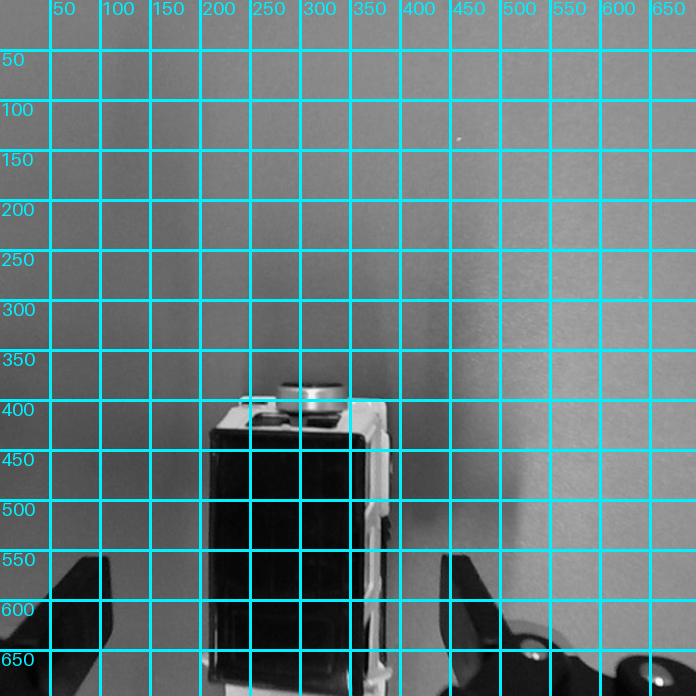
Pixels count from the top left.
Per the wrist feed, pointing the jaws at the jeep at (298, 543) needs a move up.
